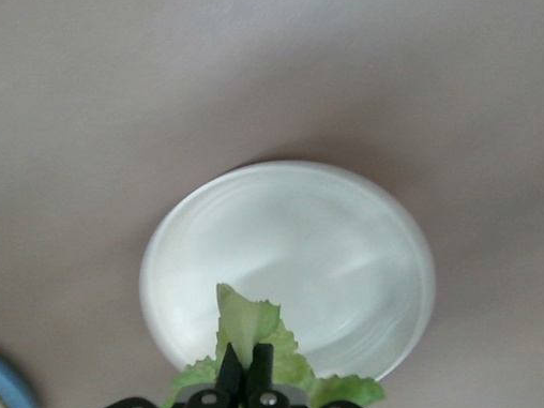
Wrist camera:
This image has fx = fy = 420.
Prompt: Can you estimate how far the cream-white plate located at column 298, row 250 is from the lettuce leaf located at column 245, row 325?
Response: Measured in 3D, the distance from the lettuce leaf located at column 245, row 325 to the cream-white plate located at column 298, row 250 is 145 millimetres.

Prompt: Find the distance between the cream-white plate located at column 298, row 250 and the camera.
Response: The cream-white plate located at column 298, row 250 is at a depth of 301 millimetres.

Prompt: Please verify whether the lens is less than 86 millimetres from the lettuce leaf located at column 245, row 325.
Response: no

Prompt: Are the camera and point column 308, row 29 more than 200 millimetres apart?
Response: yes

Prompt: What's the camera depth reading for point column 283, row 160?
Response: From where the picture was taken, point column 283, row 160 is about 280 millimetres away.

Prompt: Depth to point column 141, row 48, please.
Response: Judging by eye, point column 141, row 48 is 260 millimetres from the camera.

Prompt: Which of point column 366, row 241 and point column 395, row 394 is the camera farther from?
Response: Of the two, point column 366, row 241 and point column 395, row 394, the farther is point column 395, row 394.

